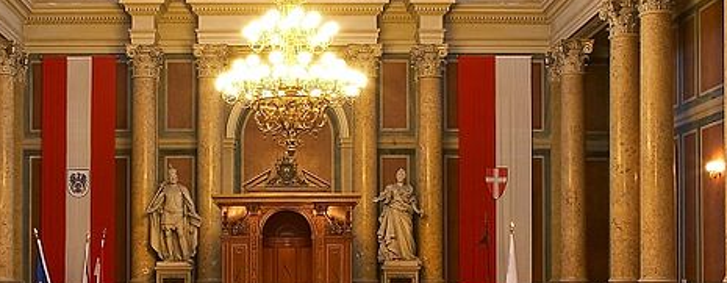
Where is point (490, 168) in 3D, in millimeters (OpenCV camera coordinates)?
(2472, 520, 30656)

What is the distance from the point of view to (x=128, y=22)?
30864mm

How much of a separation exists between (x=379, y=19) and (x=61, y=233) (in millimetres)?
7526

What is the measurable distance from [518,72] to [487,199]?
2.58 metres

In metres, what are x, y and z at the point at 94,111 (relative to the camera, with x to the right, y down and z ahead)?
(-5.29, -0.58, 30.50)

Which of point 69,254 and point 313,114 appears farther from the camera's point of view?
point 69,254

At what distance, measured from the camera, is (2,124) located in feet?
97.6

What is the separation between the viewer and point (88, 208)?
30361mm

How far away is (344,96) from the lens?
82.0 feet

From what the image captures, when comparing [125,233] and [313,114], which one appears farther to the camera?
[125,233]

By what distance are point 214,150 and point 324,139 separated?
2.23 meters

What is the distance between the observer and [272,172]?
29.5 metres

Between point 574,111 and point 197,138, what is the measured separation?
732 cm

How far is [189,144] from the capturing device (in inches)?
1214

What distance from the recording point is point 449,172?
31.3 m

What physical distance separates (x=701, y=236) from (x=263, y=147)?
354 inches

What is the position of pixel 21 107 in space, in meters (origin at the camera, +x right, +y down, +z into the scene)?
(-6.79, -0.68, 30.73)

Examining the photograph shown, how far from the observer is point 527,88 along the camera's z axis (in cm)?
3092

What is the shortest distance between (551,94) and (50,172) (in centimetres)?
998

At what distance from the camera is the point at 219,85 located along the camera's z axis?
2396cm

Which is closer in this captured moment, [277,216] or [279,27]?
[279,27]
